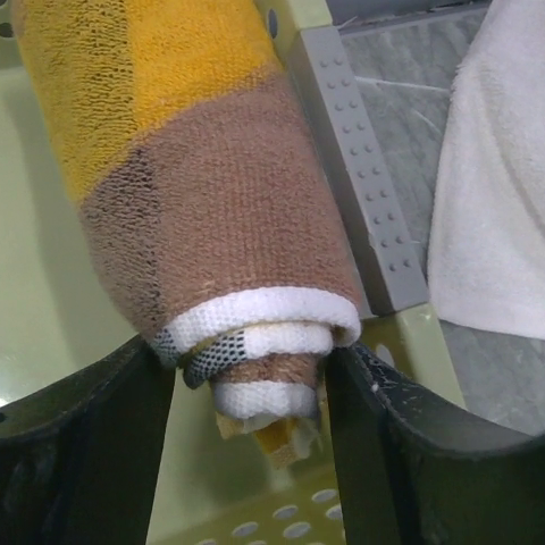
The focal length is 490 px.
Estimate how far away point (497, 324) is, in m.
0.221
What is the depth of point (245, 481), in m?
0.187
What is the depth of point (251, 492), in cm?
18.7
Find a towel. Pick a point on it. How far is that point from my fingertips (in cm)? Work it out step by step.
Where the fingertips would meet: pixel (249, 333), depth ≈ 14.9 cm
Towel: pixel (199, 193), depth ≈ 10.9 cm
Forward = object depth − fingertip depth = 10.9 − 14.9 = -4.0 cm
Right of the fingertips ≈ -1.0 cm
Down from the fingertips ≈ -3.6 cm
Straight-line distance = √(forward² + right² + down²) = √((-4.0)² + (-1.0)² + (-3.6)²) = 5.5 cm
